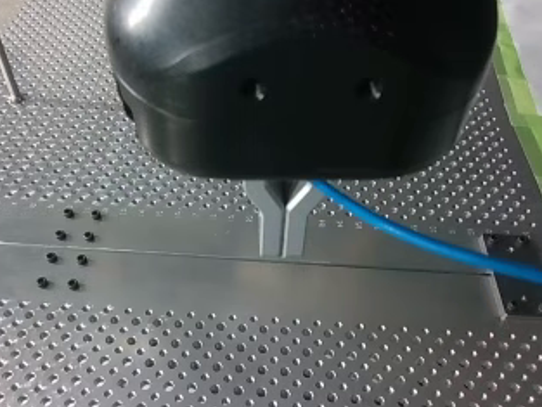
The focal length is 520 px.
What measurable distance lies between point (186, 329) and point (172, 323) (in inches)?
0.60

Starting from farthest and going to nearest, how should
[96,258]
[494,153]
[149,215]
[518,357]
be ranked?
[494,153], [149,215], [96,258], [518,357]

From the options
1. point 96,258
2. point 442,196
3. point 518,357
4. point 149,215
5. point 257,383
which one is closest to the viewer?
point 257,383

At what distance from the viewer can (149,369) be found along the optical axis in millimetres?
453

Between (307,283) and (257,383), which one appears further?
(307,283)

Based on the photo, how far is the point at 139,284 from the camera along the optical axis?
20.11 inches

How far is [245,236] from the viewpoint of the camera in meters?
0.559

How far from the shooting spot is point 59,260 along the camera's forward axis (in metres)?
0.523

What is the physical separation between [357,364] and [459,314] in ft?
0.386

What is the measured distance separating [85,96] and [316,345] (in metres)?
0.459

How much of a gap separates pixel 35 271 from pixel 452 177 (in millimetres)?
477

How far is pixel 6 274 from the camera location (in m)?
0.509

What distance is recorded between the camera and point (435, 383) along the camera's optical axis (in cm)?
46.3

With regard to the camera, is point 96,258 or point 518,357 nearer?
point 518,357

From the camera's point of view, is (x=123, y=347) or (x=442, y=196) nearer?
(x=123, y=347)

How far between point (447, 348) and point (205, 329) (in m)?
0.222

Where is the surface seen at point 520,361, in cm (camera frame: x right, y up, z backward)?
(22.3, -14.2, -48.3)

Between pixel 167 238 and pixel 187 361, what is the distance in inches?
5.59

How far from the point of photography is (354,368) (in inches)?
18.41

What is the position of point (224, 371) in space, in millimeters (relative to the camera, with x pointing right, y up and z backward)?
(-41, -148, -457)

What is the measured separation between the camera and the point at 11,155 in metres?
0.622

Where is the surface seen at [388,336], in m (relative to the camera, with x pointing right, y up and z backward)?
(0.109, -0.124, -0.491)

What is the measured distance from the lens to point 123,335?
1.553 ft
